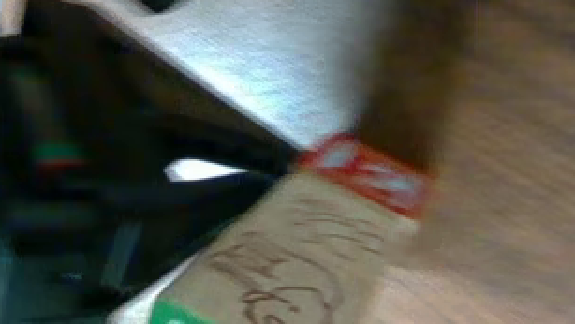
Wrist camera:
Tell me the distance between the camera and the point at (88, 285).

9.3 cm.

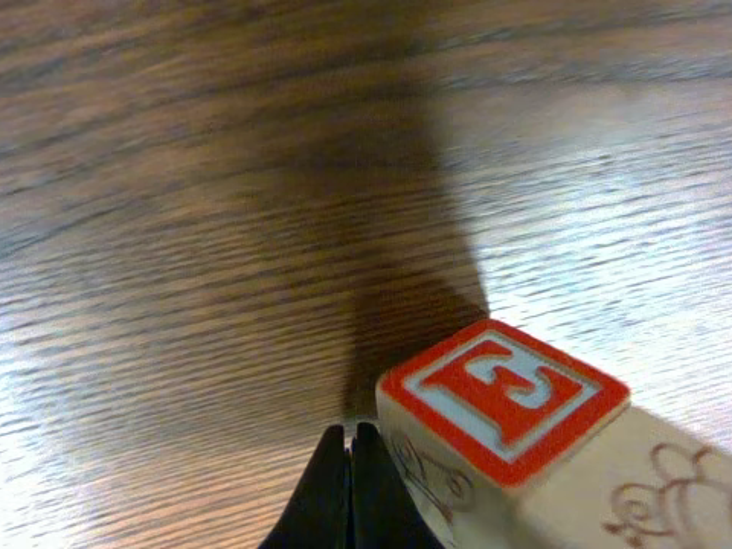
Tell me the distance between the camera and the point at (37, 415).

8.3 cm.

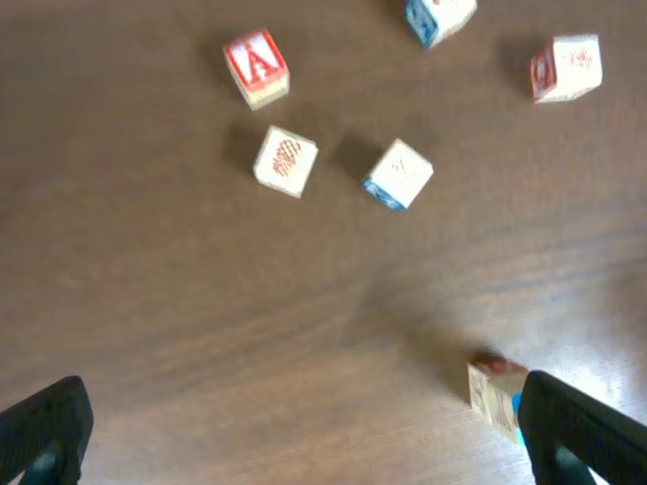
Tell me the distance between the camera and the point at (546, 85).

30.5 cm.

